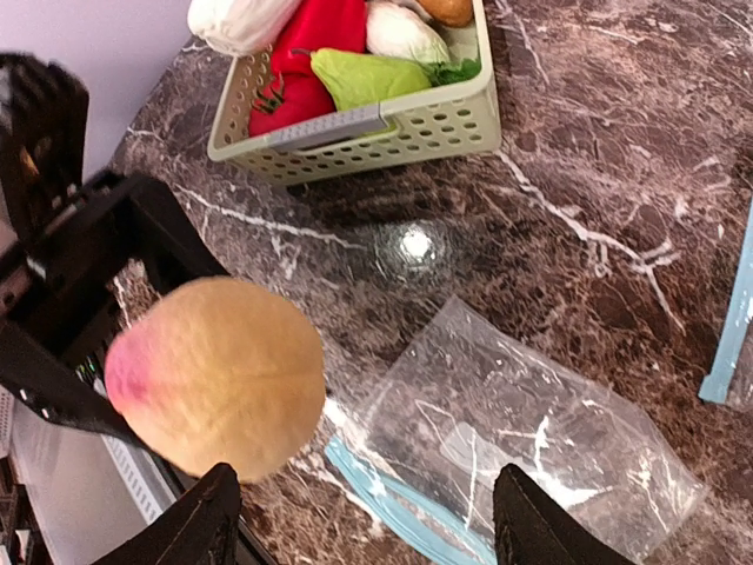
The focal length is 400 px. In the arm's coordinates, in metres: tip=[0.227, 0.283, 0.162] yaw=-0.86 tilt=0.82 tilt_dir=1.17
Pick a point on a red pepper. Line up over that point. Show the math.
Red pepper: at (333, 24)
Going straight down, the gripper lands at: (478, 430)
Gap right in the image ≈ -0.065 m
Gap up in the image ≈ 0.286 m
Image right, in the arm's axes = (cos(yaw), sin(yaw)) = (cos(-0.86), sin(-0.86)) = (0.652, -0.758)
Image up, in the arm's axes = (-sin(yaw), cos(yaw)) = (0.758, 0.652)
Move = gap right × image right + gap up × image up = -0.065 × (0.652, -0.758) + 0.286 × (0.758, 0.652) = (0.174, 0.236) m
Goal = tip + move = (0.227, 0.283) + (0.174, 0.236) = (0.401, 0.519) m
Length of the move = √(0.174² + 0.236²) = 0.293 m
Lined up before moving (within 0.02 m)? 0.293 ≥ 0.02, so no
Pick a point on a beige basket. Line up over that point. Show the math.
Beige basket: at (448, 120)
Going straight down, the gripper lands at: (478, 430)
Gap right in the image ≈ 0.006 m, after correcting for the viewing angle (in raw pixels, the point is left of the landing spot)
Gap up in the image ≈ 0.181 m
Image right, in the arm's axes = (cos(yaw), sin(yaw)) = (cos(-0.86), sin(-0.86)) = (0.652, -0.758)
Image up, in the arm's axes = (-sin(yaw), cos(yaw)) = (0.758, 0.652)
Move = gap right × image right + gap up × image up = 0.006 × (0.652, -0.758) + 0.181 × (0.758, 0.652) = (0.141, 0.113) m
Goal = tip + move = (0.227, 0.283) + (0.141, 0.113) = (0.368, 0.396) m
Length of the move = √(0.141² + 0.113²) = 0.181 m
Lined up before moving (within 0.02 m)? 0.181 ≥ 0.02, so no
